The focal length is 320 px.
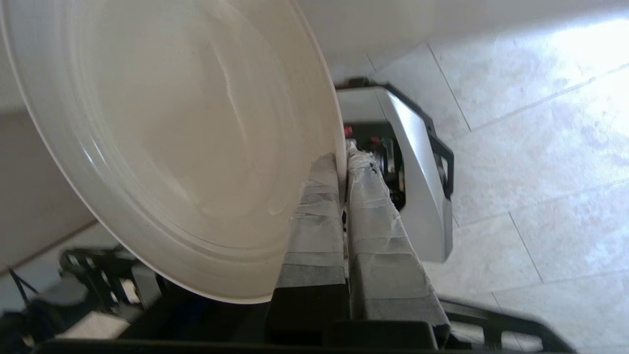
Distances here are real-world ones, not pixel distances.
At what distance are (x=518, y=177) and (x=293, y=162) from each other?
3.688 ft

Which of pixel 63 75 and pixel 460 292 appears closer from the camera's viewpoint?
pixel 63 75

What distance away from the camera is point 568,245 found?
3.632 ft

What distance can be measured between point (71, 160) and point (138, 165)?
1.46 inches

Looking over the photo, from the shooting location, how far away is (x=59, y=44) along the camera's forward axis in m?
0.174

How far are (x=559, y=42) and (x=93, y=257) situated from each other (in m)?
1.223

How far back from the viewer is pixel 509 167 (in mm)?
1057

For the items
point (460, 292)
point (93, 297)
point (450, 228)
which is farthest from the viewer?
point (460, 292)

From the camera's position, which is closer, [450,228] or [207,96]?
[207,96]

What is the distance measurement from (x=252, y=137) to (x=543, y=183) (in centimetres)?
116.1

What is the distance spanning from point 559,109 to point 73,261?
1275mm

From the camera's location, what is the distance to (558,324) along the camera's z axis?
126.0 cm

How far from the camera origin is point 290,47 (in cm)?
14.1

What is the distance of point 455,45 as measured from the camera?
3.123ft

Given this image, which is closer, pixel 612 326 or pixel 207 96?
pixel 207 96

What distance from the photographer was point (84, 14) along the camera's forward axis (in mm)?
171

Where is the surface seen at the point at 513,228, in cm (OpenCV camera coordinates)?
(71.6, 18.7, 115.3)

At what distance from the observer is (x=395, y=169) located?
3.419ft

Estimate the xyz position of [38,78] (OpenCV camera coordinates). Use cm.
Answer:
(-15.6, -5.5, 17.4)

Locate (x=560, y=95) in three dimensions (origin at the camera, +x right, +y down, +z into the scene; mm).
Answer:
(708, -239, 916)

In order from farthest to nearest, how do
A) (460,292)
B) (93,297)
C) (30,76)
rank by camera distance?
(460,292) → (93,297) → (30,76)

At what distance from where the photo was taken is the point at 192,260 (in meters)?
0.207

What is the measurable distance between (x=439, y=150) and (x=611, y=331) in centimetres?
105.8
